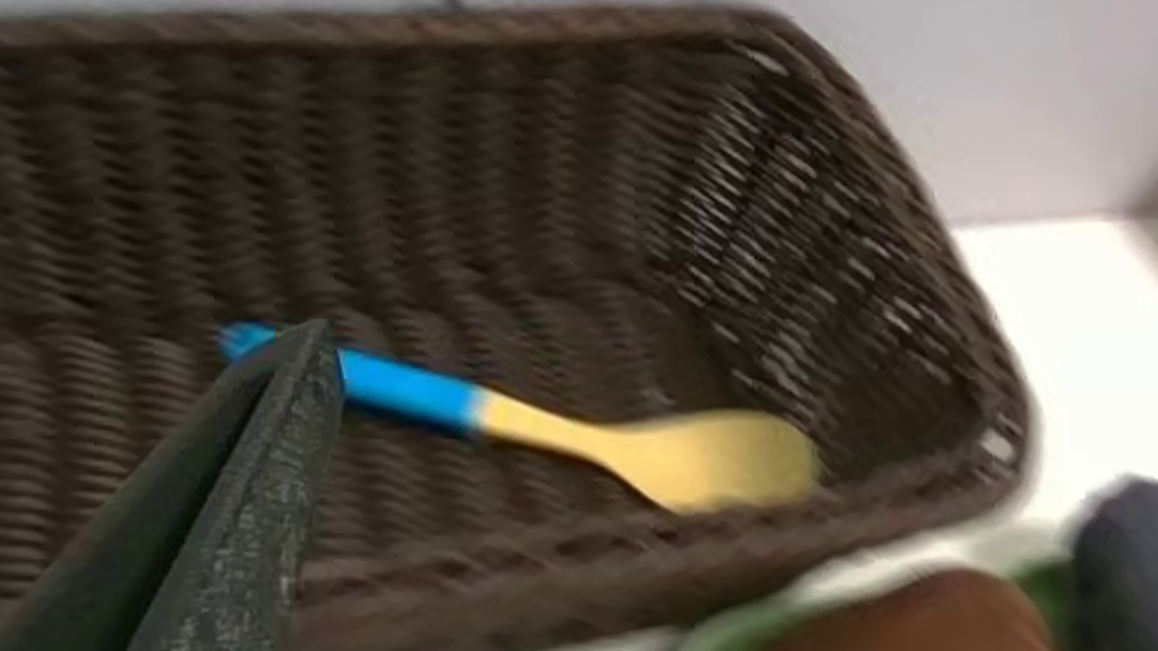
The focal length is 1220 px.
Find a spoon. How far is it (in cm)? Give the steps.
Position in the image: (706, 462)
Endpoints: (367, 408), (816, 477)
Apparent size = √((816 - 367)² + (477 - 408)²) = 454 px
Physical size ≈ 14.0 cm
Depth = focal length × physical size / apparent size = 1220 × 14.0 / 454 = 37.6 cm
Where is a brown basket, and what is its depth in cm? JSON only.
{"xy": [582, 203], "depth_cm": 41.4}
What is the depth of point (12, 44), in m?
0.319
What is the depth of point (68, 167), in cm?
34.6
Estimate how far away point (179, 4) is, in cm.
34.0
